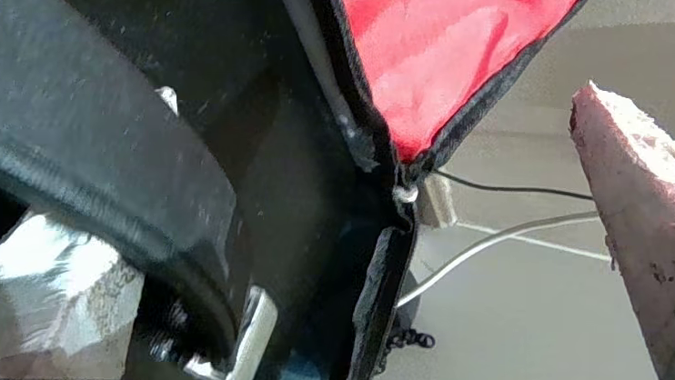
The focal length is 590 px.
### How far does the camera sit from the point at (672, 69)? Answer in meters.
0.385 meters

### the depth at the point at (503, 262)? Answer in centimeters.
70.4 centimeters

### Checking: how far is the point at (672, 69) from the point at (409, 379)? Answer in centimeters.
43.6 centimeters

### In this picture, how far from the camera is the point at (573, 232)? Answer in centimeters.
66.0 centimeters

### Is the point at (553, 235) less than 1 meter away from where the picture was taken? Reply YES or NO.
YES

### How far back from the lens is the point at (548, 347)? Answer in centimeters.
65.0 centimeters

